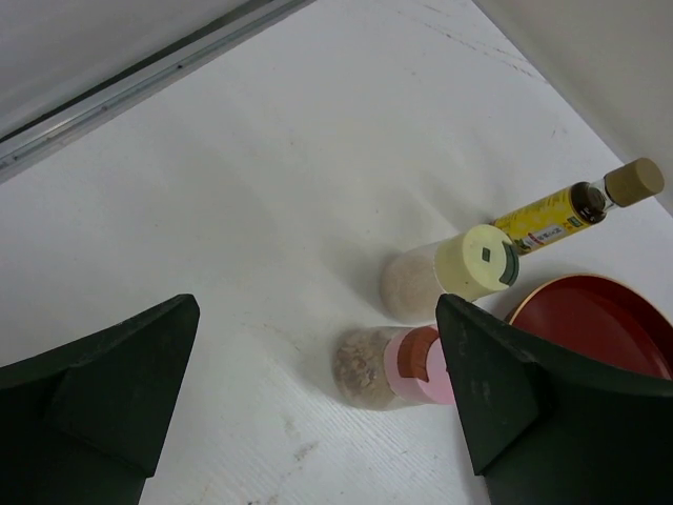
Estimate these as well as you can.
Operator: Find the metal rail. Give the pixel, then the depth in centimetres.
Robot: (126, 88), 33.6 cm
Operator: Quick one: depth of the pale-capped bottle at pixel (463, 268) (centimetres)? Reply in plain English.
Robot: About 26.3 cm.
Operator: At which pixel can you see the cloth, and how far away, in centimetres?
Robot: I'd need a view that shows the cloth, and this one doesn't.
